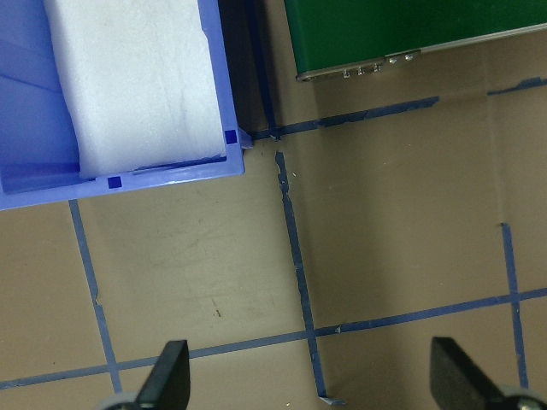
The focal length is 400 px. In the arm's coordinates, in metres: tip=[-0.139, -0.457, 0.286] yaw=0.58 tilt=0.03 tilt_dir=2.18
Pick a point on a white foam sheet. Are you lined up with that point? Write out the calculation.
White foam sheet: pixel (133, 59)
Spot straight below the gripper: (289, 236)
Gap right in the image ≈ -0.154 m
Gap up in the image ≈ 0.190 m
Image right, in the arm's axes = (cos(yaw), sin(yaw)) = (cos(0.58), sin(0.58)) = (0.836, 0.548)
Image up, in the arm's axes = (-sin(yaw), cos(yaw)) = (-0.548, 0.836)
Move = gap right × image right + gap up × image up = -0.154 × (0.836, 0.548) + 0.190 × (-0.548, 0.836) = (-0.233, 0.074) m
New position = tip + move = (-0.139, -0.457) + (-0.233, 0.074) = (-0.372, -0.383) m
Distance to move = √((-0.233)² + 0.074²) = 0.244 m
Lined up (within 0.02 m)? 0.244 ≥ 0.02, so no
